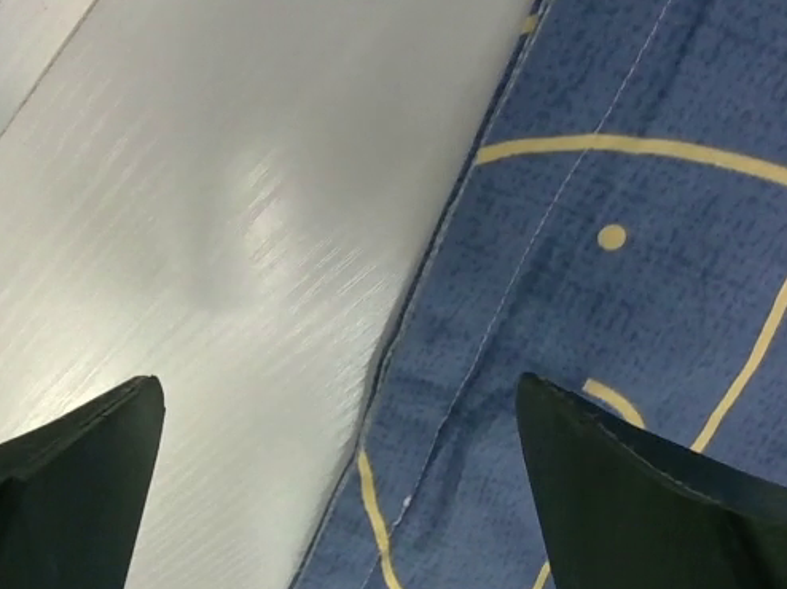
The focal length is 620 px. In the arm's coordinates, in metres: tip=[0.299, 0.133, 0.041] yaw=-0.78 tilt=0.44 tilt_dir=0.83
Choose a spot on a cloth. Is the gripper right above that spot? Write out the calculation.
Cloth: pixel (634, 247)
Spot straight below the gripper: (339, 351)
Offset right in the image ≈ 0.070 m
Offset up in the image ≈ 0.031 m
Image right, in the arm's axes = (cos(yaw), sin(yaw)) = (cos(-0.78), sin(-0.78)) = (0.711, -0.703)
Image up, in the arm's axes = (-sin(yaw), cos(yaw)) = (0.703, 0.711)
Move = offset right × image right + offset up × image up = 0.070 × (0.711, -0.703) + 0.031 × (0.703, 0.711) = (0.072, -0.027) m
Goal = tip + move = (0.299, 0.133) + (0.072, -0.027) = (0.371, 0.106) m
Distance to move = √(0.072² + (-0.027)²) = 0.077 m
Lined up (within 0.02 m)? 0.077 ≥ 0.02, so no
